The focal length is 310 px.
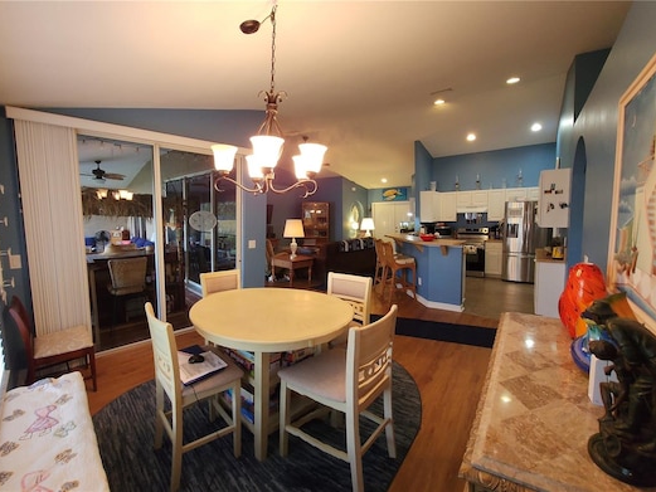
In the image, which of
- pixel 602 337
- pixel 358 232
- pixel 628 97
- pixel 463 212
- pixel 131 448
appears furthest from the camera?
pixel 358 232

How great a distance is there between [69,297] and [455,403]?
3.30m

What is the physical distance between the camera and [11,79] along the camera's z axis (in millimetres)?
1922

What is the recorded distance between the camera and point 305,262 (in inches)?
243

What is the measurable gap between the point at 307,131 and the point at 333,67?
108 inches

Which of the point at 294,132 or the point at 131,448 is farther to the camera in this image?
the point at 294,132

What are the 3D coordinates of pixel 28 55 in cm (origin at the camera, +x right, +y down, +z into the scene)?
(-173, -110, 171)

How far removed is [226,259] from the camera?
3.97 metres

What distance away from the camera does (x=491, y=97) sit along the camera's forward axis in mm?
4281

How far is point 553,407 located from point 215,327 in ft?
4.79

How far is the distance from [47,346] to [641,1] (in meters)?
4.03

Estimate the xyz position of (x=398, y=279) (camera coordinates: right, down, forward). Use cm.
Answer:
(119, 59, 538)

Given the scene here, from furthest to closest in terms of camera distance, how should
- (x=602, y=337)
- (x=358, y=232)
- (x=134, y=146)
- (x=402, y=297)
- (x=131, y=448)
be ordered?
1. (x=358, y=232)
2. (x=402, y=297)
3. (x=134, y=146)
4. (x=131, y=448)
5. (x=602, y=337)

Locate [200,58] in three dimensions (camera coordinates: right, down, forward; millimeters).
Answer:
(-899, -1317, 2135)

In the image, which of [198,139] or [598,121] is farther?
[198,139]

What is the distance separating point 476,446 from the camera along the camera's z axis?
0.84 m

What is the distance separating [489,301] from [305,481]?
4.37 m

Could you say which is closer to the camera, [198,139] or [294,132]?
[198,139]

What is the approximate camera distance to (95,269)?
122 inches

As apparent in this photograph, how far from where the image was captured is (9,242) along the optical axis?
2.33 metres

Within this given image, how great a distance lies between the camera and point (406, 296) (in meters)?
5.34

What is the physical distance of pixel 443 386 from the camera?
8.37 feet

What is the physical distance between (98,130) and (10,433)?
2392mm
